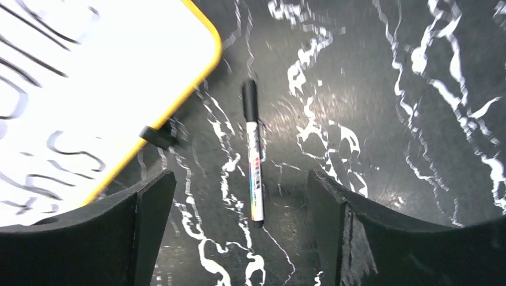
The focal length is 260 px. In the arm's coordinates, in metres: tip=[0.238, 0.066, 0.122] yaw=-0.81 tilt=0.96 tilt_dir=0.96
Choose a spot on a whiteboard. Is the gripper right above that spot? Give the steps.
Whiteboard: at (106, 59)
Spot straight below the gripper: (273, 170)
Offset right in the picture ≈ -0.115 m
Offset up in the picture ≈ 0.088 m
Picture right, in the arm's axes = (cos(yaw), sin(yaw)) = (cos(-0.81), sin(-0.81)) = (0.689, -0.724)
Picture up, in the arm's axes = (-sin(yaw), cos(yaw)) = (0.724, 0.689)
Move = offset right × picture right + offset up × picture up = -0.115 × (0.689, -0.724) + 0.088 × (0.724, 0.689) = (-0.016, 0.144) m
Target = tip + move = (0.238, 0.066) + (-0.016, 0.144) = (0.222, 0.210) m
Length of the move = √((-0.016)² + 0.144²) = 0.145 m
Lined up (within 0.02 m)? 0.145 ≥ 0.02, so no
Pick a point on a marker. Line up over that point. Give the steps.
Marker: at (250, 102)
Spot straight below the gripper: (273, 170)
Offset right in the picture ≈ -0.019 m
Offset up in the picture ≈ 0.065 m
Picture right, in the arm's axes = (cos(yaw), sin(yaw)) = (cos(-0.81), sin(-0.81)) = (0.689, -0.724)
Picture up, in the arm's axes = (-sin(yaw), cos(yaw)) = (0.724, 0.689)
Move = offset right × picture right + offset up × picture up = -0.019 × (0.689, -0.724) + 0.065 × (0.724, 0.689) = (0.034, 0.059) m
Target = tip + move = (0.238, 0.066) + (0.034, 0.059) = (0.272, 0.125) m
Length of the move = √(0.034² + 0.059²) = 0.068 m
Lined up already (within 0.02 m)? 0.068 ≥ 0.02, so no
